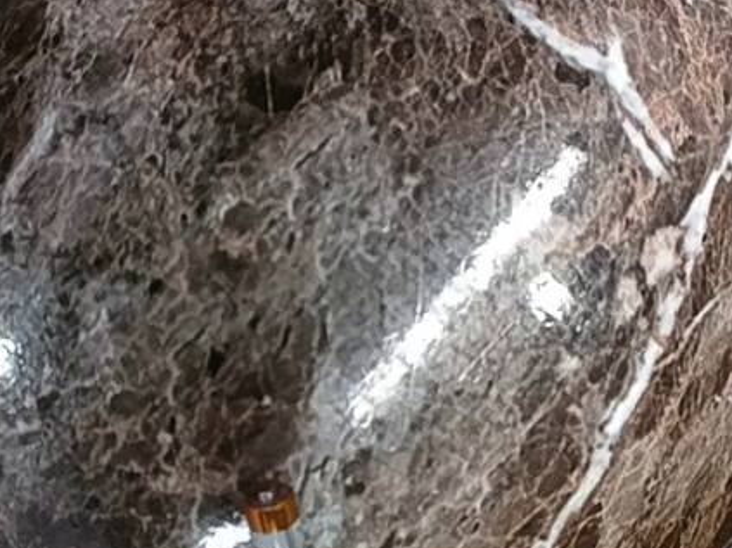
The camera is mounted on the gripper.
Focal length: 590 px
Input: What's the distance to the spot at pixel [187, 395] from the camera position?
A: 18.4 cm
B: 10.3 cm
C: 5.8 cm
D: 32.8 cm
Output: B: 10.3 cm
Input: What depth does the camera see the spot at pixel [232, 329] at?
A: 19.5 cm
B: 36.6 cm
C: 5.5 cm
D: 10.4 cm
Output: D: 10.4 cm
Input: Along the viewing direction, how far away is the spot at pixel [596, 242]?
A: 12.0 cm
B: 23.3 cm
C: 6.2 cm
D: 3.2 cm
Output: A: 12.0 cm
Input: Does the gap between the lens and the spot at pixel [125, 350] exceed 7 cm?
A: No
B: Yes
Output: B: Yes
